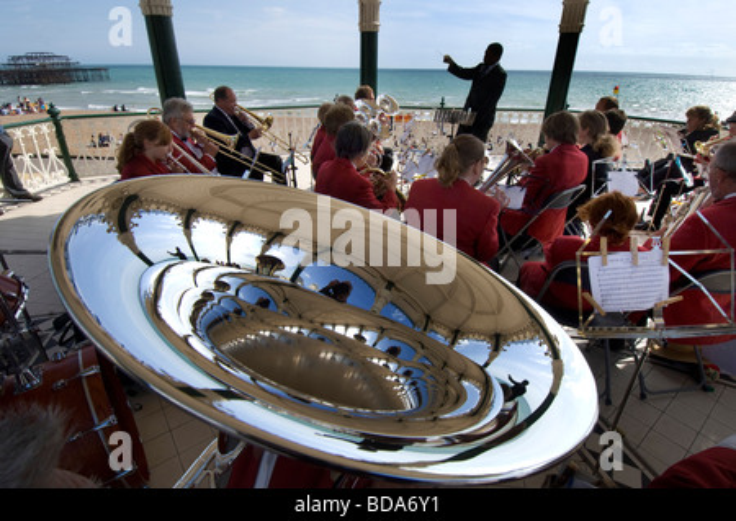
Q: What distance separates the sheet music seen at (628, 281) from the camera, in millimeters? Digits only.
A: 1065
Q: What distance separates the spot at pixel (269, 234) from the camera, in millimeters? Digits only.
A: 1076
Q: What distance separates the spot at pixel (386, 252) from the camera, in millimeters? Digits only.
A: 1039
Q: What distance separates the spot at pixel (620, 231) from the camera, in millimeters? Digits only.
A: 1233
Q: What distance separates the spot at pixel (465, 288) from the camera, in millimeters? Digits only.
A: 926
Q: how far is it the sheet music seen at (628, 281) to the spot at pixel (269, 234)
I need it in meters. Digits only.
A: 0.851
